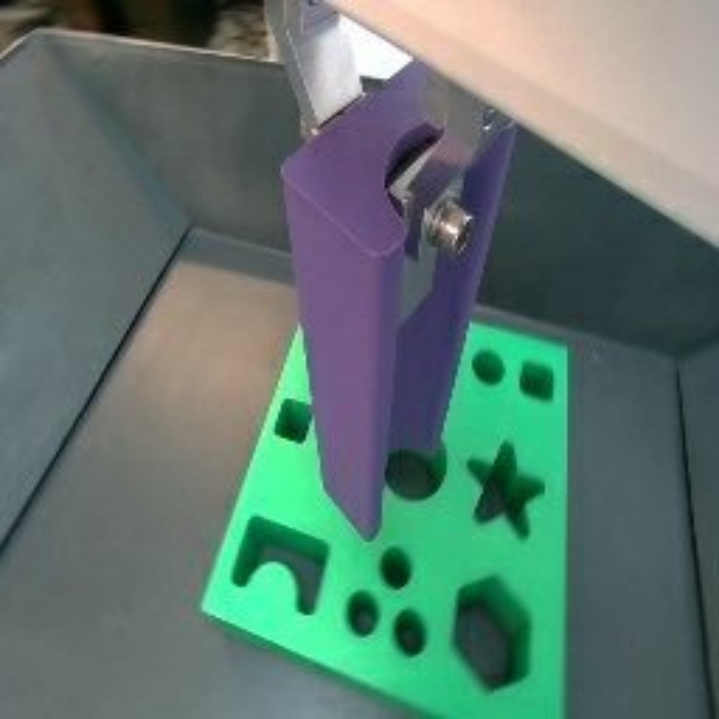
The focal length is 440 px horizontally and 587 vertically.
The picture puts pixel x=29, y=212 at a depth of 41.8 centimetres.
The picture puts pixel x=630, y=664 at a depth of 30.8 centimetres.
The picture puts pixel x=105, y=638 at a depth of 33.1 centimetres.
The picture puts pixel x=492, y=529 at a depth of 30.4 centimetres.
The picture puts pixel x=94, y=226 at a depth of 45.5 centimetres.
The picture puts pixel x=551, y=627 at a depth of 27.5 centimetres.
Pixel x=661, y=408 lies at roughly 39.5 centimetres from the camera.
